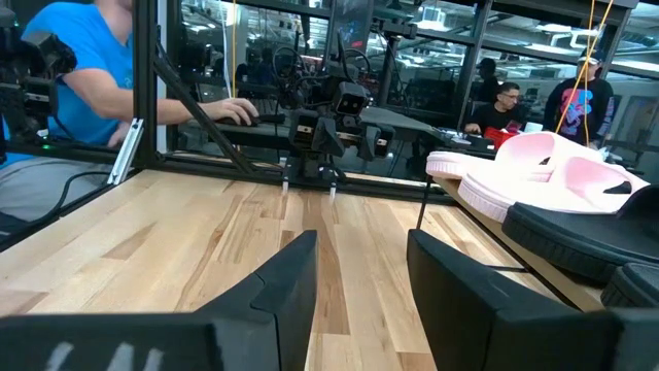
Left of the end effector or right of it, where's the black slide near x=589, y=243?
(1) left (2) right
(2) right
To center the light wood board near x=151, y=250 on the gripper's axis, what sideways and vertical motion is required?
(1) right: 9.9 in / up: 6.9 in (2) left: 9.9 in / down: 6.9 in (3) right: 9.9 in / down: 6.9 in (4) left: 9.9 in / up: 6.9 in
(2) left: 9.9 in / down: 6.9 in
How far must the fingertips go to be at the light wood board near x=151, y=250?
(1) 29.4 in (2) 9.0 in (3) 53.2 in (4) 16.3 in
(4) 16.3 in
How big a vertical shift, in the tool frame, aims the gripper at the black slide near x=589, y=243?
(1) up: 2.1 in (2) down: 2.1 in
(2) down: 2.1 in
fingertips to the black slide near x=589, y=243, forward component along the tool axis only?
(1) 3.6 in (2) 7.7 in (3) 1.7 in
(1) 3.6 in
